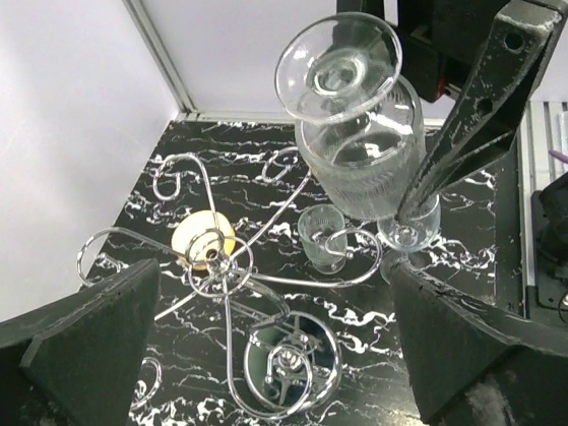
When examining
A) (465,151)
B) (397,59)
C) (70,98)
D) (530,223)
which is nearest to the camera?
(397,59)

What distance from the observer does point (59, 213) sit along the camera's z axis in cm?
67.9

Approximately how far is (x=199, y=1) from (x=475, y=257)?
0.673 metres

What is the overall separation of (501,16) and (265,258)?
56.3 centimetres

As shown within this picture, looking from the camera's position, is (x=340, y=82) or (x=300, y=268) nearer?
(x=340, y=82)

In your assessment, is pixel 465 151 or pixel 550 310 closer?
pixel 465 151

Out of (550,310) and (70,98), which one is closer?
(550,310)

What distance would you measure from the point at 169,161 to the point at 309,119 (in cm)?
75.6

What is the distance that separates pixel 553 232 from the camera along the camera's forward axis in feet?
1.837

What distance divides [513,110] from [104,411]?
0.736 ft

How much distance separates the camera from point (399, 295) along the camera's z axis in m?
0.138

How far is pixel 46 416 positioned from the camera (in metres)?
0.076

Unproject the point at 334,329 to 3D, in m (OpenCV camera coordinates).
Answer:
(0.077, 0.177, 0.600)

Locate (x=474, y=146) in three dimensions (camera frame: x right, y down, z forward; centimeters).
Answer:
(10.7, -3.7, 22.4)

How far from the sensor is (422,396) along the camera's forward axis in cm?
11.6

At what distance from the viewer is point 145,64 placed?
855 mm

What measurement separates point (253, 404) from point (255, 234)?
0.938 ft

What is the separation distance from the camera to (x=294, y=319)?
60.8cm

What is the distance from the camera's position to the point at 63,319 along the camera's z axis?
0.086 metres

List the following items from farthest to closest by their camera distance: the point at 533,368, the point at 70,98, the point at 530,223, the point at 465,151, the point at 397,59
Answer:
the point at 70,98
the point at 530,223
the point at 465,151
the point at 397,59
the point at 533,368

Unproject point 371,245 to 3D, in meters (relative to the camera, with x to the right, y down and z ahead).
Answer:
(0.146, 0.054, 0.664)

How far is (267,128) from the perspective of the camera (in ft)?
2.851

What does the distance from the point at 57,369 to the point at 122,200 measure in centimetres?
80.6
